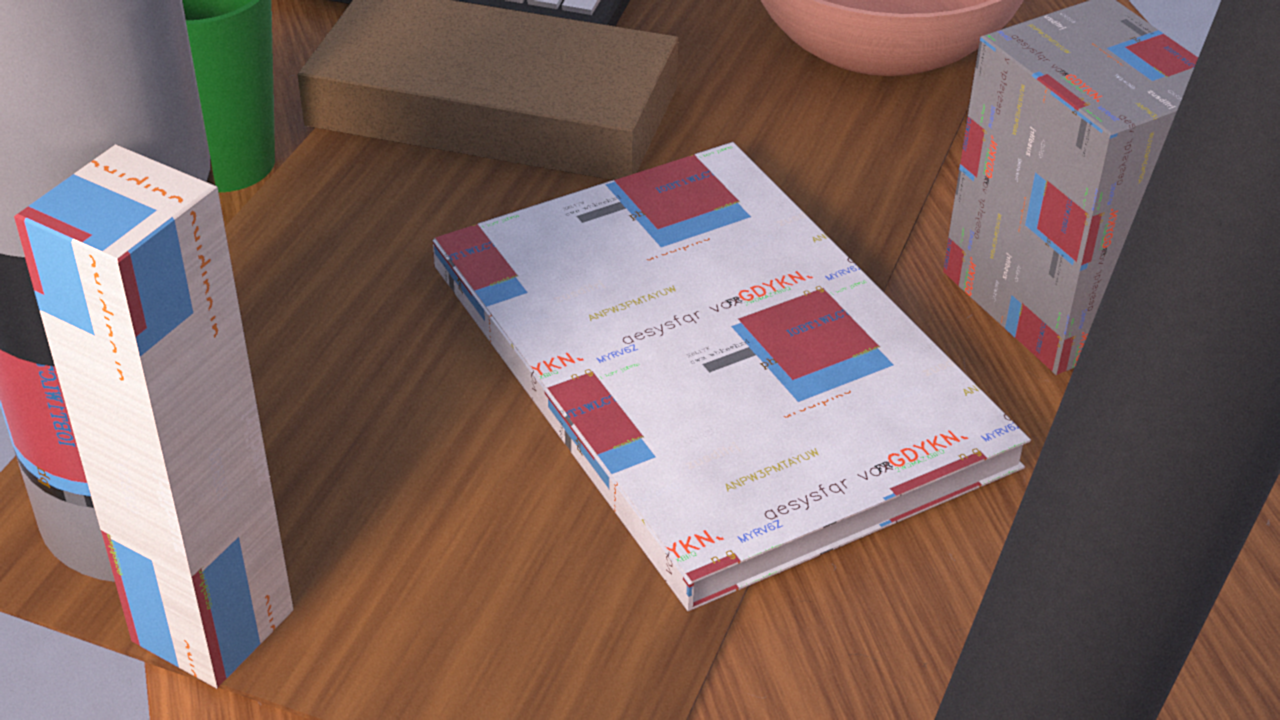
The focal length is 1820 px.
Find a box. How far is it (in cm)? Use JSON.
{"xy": [492, 84], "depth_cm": 86.8}
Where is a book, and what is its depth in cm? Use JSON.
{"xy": [724, 370], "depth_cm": 74.3}
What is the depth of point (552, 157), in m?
0.86
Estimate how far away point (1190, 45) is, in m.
2.53
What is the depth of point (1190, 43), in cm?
253.0
